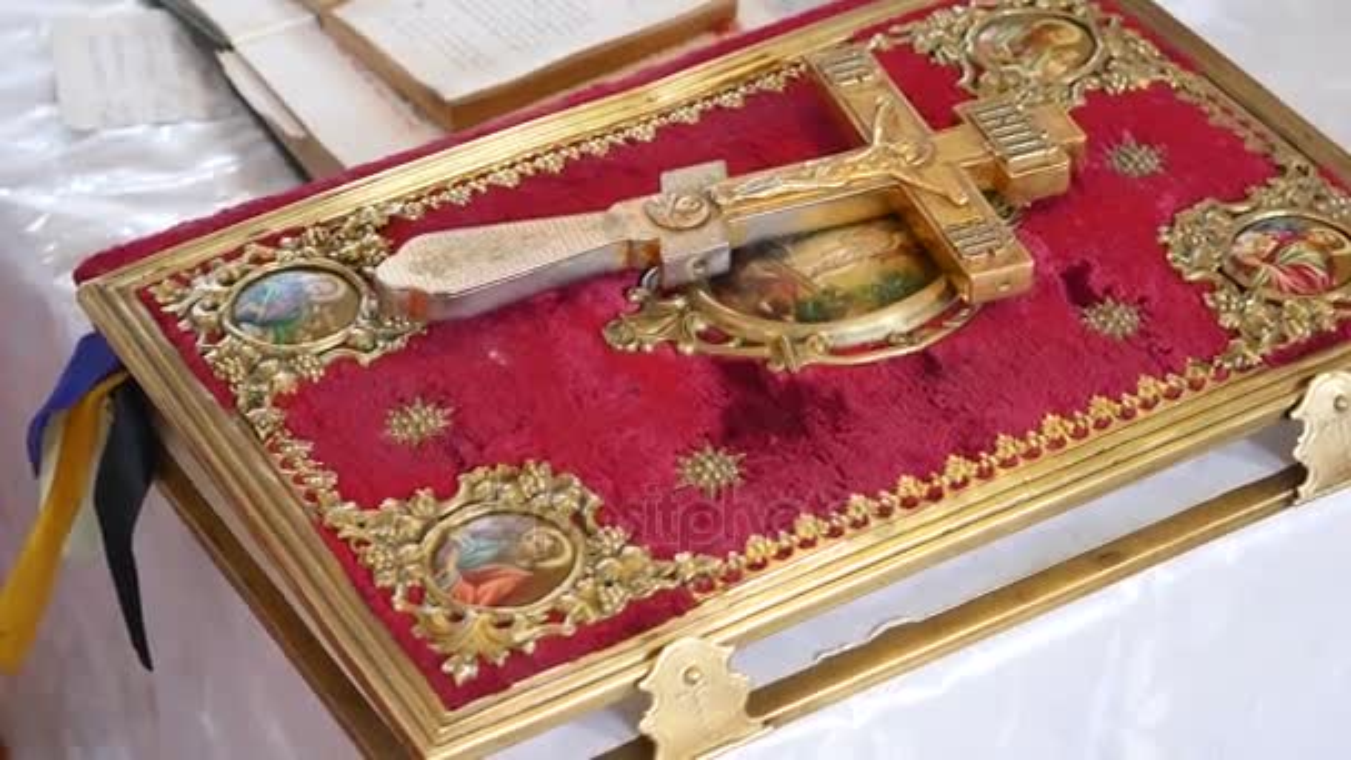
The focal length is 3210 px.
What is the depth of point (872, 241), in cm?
113.3
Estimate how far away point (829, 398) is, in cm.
106.3
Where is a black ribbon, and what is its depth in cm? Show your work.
Location: (125, 501)
Endpoints: (125, 383), (147, 670)
Span in pixels = sqrt((147 - 125)^2 + (670 - 383)^2) = 288 px
Real span: about 10.0 cm
Depth = focal length * real span / span in pixels = 3210 * 10.0 / 288 = 111.5 cm
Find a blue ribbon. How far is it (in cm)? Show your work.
Location: (72, 387)
Endpoints: (29, 463), (105, 341)
Span in pixels = sqrt((105 - 29)^2 + (463 - 341)^2) = 144 px
Real span: about 5.0 cm
Depth = focal length * real span / span in pixels = 3210 * 5.0 / 144 = 111.5 cm
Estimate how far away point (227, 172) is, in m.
1.27
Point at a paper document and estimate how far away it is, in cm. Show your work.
Location: (134, 72)
Endpoints: (54, 56), (229, 90)
Span in pixels = sqrt((229 - 54)^2 + (90 - 56)^2) = 178 px
Real span: about 7.4 cm
Depth = focal length * real span / span in pixels = 3210 * 7.4 / 178 = 133.4 cm
